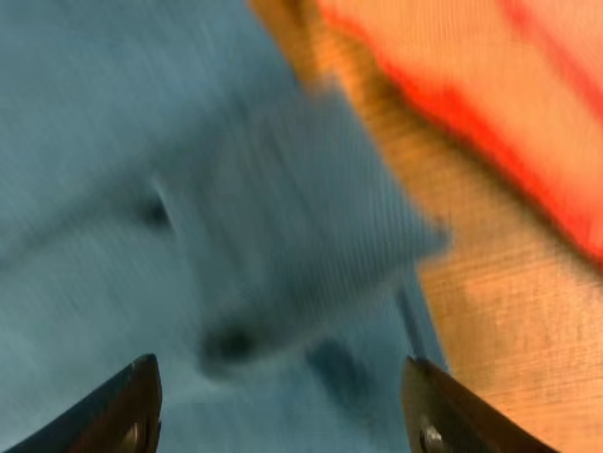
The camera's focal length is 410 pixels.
<question>Looking at this photo, what's the depth of pixel (206, 39)?
A) 4.6 inches
B) 1.0 inches
C) 2.8 inches
D) 1.7 inches</question>
<answer>A)</answer>
<question>How far from the camera would you say pixel (467, 361) is?
A) 2.6 inches
B) 4.8 inches
C) 1.4 inches</question>
<answer>B)</answer>
<question>From where the camera is, is pixel (470, 63) the more distant one compared to pixel (147, 57)?
A) No
B) Yes</question>
<answer>A)</answer>
<question>how far away is pixel (217, 420) from pixel (147, 388)
A) 2.7 inches
B) 5.5 inches
C) 23.5 inches
D) 11.4 inches</question>
<answer>A)</answer>
<question>What's the distance between pixel (467, 361) and pixel (285, 23)?
A) 2.9 inches
B) 1.2 inches
C) 1.9 inches
D) 4.3 inches</question>
<answer>D)</answer>
